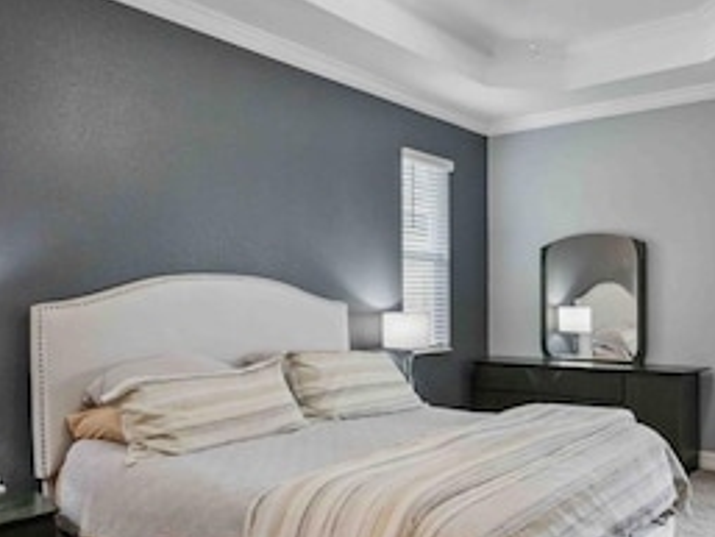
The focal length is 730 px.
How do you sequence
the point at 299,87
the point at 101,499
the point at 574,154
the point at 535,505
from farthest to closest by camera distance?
the point at 574,154 > the point at 299,87 > the point at 101,499 > the point at 535,505

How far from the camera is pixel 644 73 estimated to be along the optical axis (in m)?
4.80

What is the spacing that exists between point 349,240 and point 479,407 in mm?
1910

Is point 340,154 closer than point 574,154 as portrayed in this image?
Yes

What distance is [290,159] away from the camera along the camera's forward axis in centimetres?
455

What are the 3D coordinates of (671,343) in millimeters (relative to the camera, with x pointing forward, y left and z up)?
(5214, -2358, -568)

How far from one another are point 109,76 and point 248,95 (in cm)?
86

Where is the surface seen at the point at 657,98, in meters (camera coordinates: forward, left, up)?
(5.26, -2.24, 1.25)

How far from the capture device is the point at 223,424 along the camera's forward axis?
3140mm

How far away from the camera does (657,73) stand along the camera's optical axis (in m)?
4.77

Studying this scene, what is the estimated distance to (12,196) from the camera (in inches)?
129

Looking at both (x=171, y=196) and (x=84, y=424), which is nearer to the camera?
(x=84, y=424)

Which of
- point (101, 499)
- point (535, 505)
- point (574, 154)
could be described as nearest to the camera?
point (535, 505)

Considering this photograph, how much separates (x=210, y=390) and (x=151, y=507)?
0.68 metres

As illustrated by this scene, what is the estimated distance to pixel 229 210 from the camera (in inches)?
165

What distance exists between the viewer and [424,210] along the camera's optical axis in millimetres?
5639

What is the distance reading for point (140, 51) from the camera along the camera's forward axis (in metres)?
3.79

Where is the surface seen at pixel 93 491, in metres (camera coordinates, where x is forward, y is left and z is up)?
(2.94, 1.04, -0.89)

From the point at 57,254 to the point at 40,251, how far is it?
0.25 feet

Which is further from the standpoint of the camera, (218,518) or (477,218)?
(477,218)

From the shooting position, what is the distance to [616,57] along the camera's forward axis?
4.92 m

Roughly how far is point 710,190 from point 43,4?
4300 mm

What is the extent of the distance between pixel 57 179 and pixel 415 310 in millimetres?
2876
